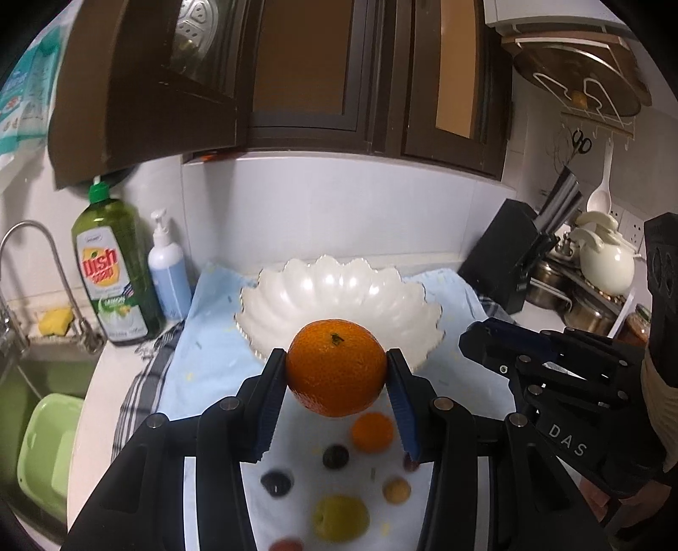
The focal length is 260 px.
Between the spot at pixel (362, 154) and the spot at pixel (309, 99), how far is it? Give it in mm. They're about 177 mm apart.
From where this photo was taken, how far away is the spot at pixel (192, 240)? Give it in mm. 386 mm.
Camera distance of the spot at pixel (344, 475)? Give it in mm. The spot at pixel (344, 475) sits about 210 mm away.
